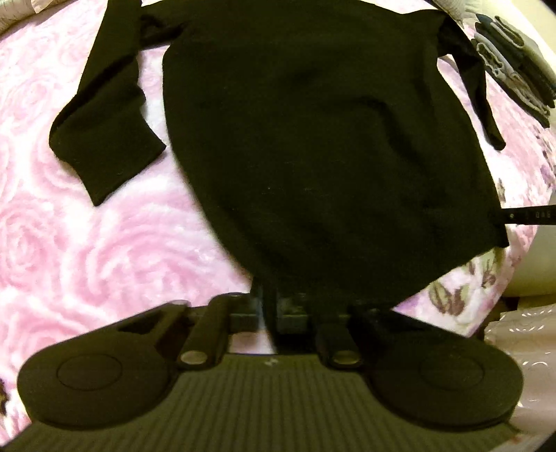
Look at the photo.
### The point at [452, 315] — depth, in mm? Number only.
192

### please estimate depth for the black long-sleeved sweater at [313, 139]
(in mm) Number only.
180

### Is the point at [151, 139] out past 130 millimetres from the camera? Yes or no?
Yes

### quick check: the point at [260, 80] or the point at [370, 322] closer to cam?
point at [370, 322]

### Say the depth of the point at [243, 61]. (in mm) Number only.
187

### If I'm looking through this camera, how far away is the point at [284, 113], in mm? Number only.
181

